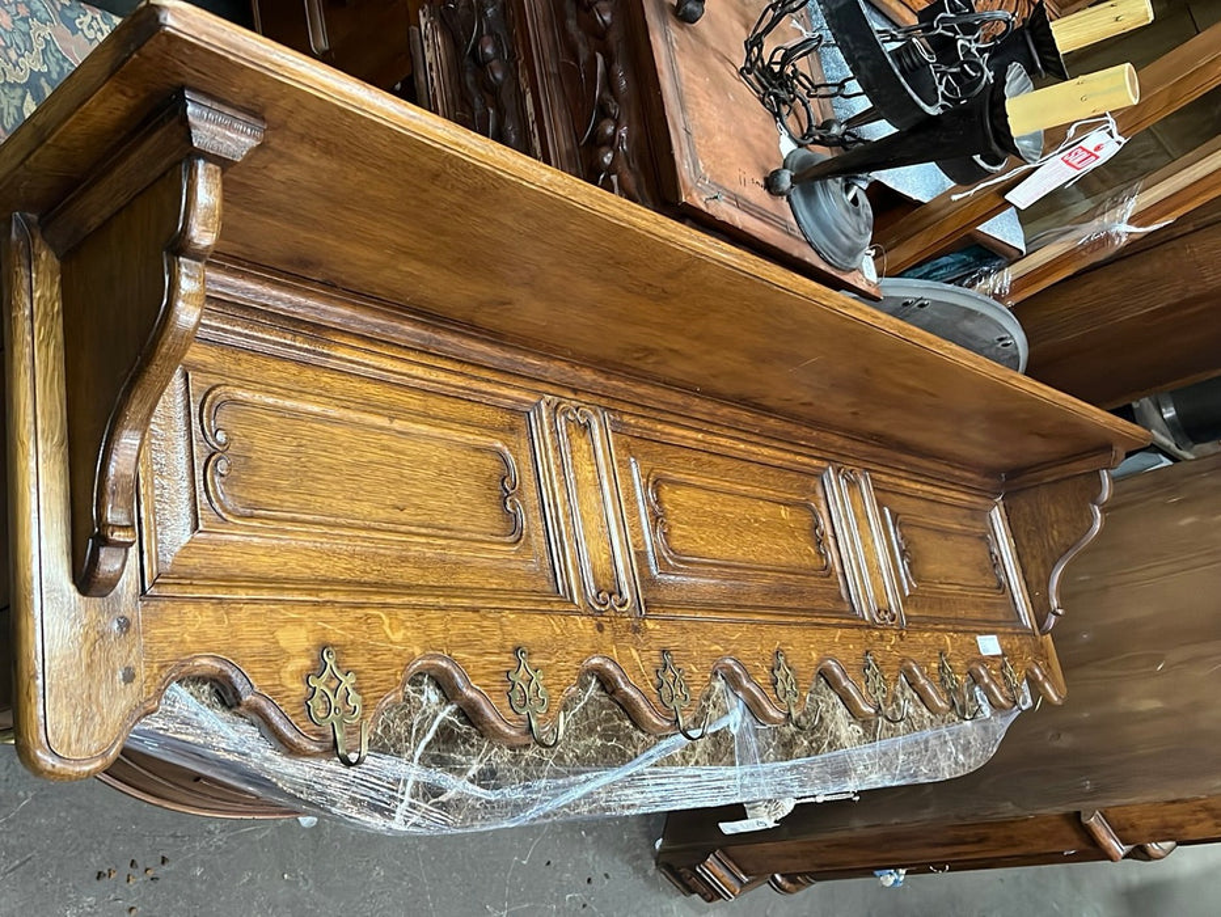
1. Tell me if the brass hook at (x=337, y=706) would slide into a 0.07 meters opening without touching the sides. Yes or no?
Yes
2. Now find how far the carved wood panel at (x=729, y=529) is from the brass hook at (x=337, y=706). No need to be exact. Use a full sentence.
Measured in 3D, the distance from the brass hook at (x=337, y=706) to the carved wood panel at (x=729, y=529) is 0.7 meters.
